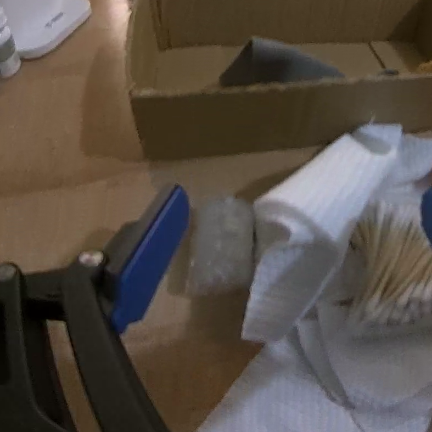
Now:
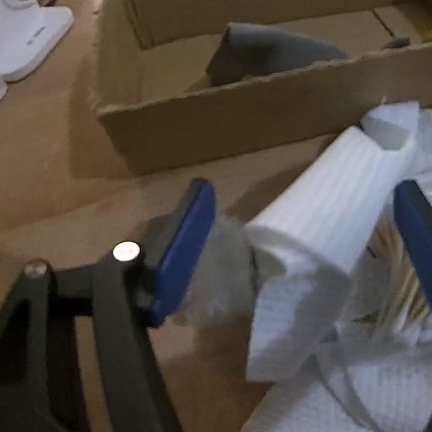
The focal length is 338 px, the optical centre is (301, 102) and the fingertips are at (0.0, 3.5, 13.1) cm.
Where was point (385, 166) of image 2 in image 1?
[372, 167]
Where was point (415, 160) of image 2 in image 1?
[394, 170]
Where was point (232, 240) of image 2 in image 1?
[238, 217]
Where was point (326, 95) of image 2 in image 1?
[324, 109]
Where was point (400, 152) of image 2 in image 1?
[385, 157]
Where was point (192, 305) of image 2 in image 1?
[193, 274]
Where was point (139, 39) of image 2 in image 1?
[158, 40]
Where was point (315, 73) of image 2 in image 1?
[320, 88]
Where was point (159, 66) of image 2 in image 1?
[170, 68]
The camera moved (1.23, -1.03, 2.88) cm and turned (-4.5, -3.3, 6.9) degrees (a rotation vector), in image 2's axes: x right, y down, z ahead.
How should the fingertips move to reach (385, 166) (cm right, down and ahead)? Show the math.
Match in image 1: (372, 167)
Lens distortion: small
With the camera's turn undone = (372, 167) rotated by (4.5, 3.3, -6.9) degrees = (397, 130)
Shift in y = 130 - 166 = -36 px
Pixels from centre = 130 - 102 = 28 px
Depth = (focal length * move down - pixels from centre * move ahead) / shift = (338 * (-1.03) - 28 * 2.88) / (-36) = (-348.14 - 80.64) / (-36) = -428.78 / (-36) = 11.9 cm
Right of the camera ~ 3.1 cm
Down from the camera ~ 2.4 cm
Offset = (right, down, depth) - fingertips = (3.1, 2.4, 11.9) - (0.0, 3.5, 13.1) = (3.1, -1.1, -1.2) cm
Between the fingers? maybe
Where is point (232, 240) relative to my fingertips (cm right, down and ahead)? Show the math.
Match in image 1: (238, 217)
Lens distortion: noticeable, but triangulation still works here
With the camera's turn undone = (238, 217) rotated by (4.5, 3.3, -6.9) degrees = (271, 193)
Shift in y = 193 - 240 = -47 px
Pixels from centre = 193 - 102 = 91 px
Depth = (focal length * move down - pixels from centre * move ahead) / shift = (338 * (-1.03) - 91 * 2.88) / (-47) = (-348.14 - 262.08) / (-47) = -610.22 / (-47) = 13.0 cm
Right of the camera ~ -2.9 cm
Down from the camera ~ 5.8 cm
Offset = (right, down, depth) - fingertips = (-2.9, 5.8, 13.0) - (0.0, 3.5, 13.1) = (-2.9, 2.3, -0.1) cm
Between the fingers? no
